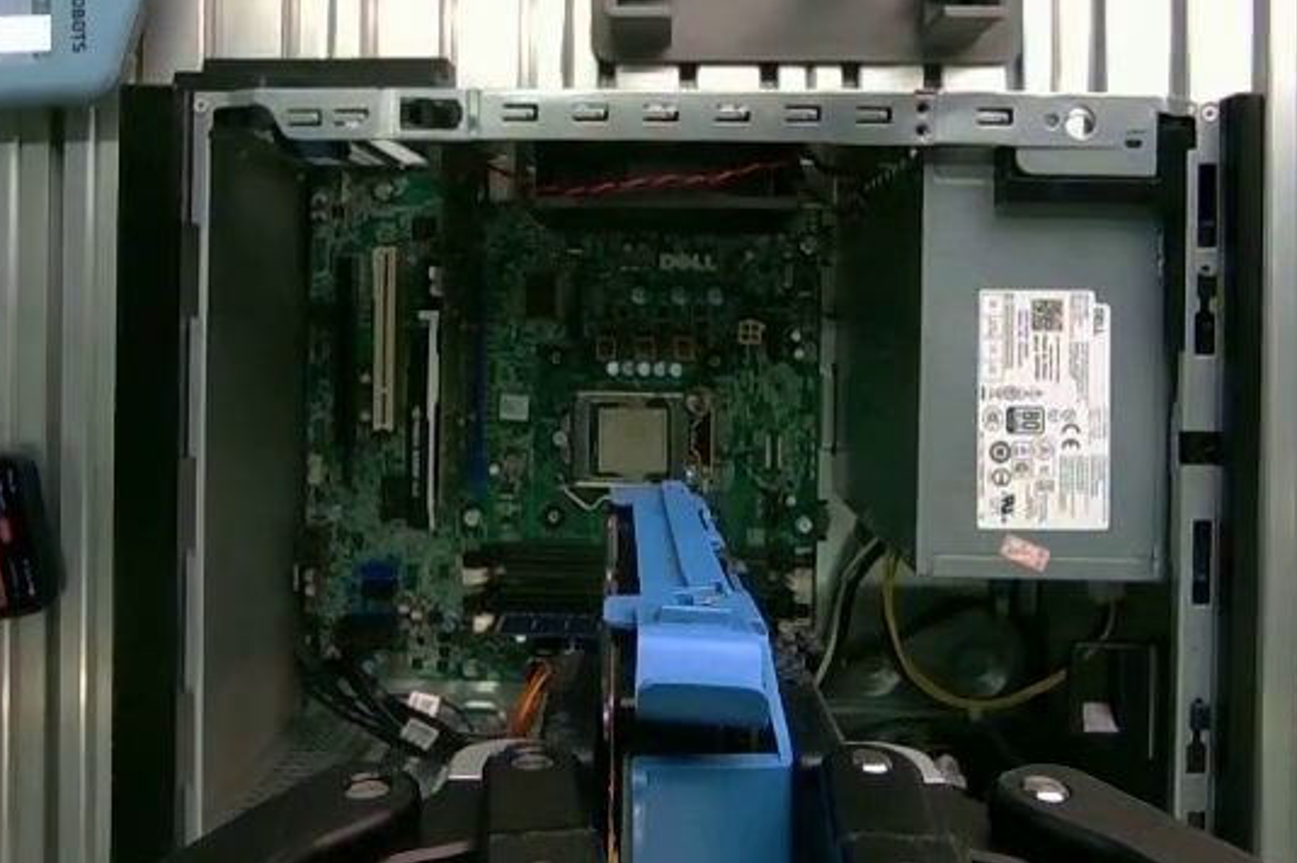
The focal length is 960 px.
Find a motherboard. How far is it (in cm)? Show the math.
Position in the image: (522, 355)
Edge pixels: (310, 423), (821, 437)
Apparent span = sqrt((821 - 310)^2 + (437 - 423)^2) = 511 px
Actual span ≈ 24.2 cm
Depth = focal length * actual span / apparent span = 960 * 24.2 / 511 = 45.5 cm
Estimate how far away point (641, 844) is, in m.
0.121
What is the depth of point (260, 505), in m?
0.385
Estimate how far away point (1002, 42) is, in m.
0.458
